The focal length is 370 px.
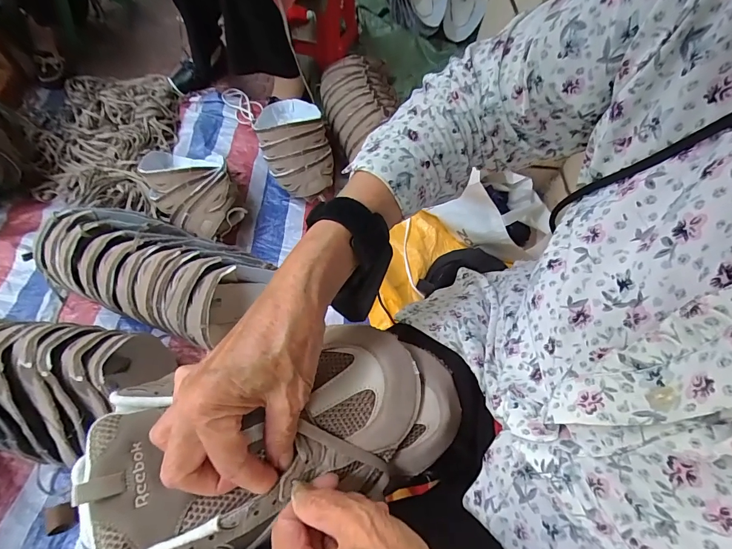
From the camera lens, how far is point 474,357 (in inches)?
12.69

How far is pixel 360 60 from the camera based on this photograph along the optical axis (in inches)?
45.35

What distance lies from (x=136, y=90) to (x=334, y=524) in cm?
136.7

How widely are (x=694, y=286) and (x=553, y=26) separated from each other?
0.173 metres

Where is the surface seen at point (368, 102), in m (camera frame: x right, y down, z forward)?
(0.008, -0.481, 1.031)

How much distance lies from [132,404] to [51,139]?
113.2 centimetres

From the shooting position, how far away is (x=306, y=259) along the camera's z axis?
22.6 cm

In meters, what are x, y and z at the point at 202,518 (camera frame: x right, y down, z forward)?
(-0.100, 0.149, 0.227)

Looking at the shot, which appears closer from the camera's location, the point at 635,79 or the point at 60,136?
the point at 635,79

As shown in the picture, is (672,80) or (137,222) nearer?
(672,80)

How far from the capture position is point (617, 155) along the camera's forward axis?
23.1cm

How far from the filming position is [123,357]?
0.686 metres

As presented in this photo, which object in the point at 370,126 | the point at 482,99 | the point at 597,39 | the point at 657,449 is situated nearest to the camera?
the point at 657,449

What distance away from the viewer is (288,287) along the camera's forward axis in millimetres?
221

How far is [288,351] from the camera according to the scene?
209mm

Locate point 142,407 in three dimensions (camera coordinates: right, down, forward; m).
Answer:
(-0.157, 0.093, 0.259)

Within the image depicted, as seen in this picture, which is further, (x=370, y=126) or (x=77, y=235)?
(x=370, y=126)

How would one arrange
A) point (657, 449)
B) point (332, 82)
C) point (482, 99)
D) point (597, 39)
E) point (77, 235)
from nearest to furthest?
point (657, 449), point (597, 39), point (482, 99), point (77, 235), point (332, 82)

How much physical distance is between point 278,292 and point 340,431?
117 mm

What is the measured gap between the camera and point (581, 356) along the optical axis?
8.61 inches

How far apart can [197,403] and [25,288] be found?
3.032ft

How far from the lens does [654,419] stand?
0.574 feet

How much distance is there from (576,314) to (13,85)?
164.0cm
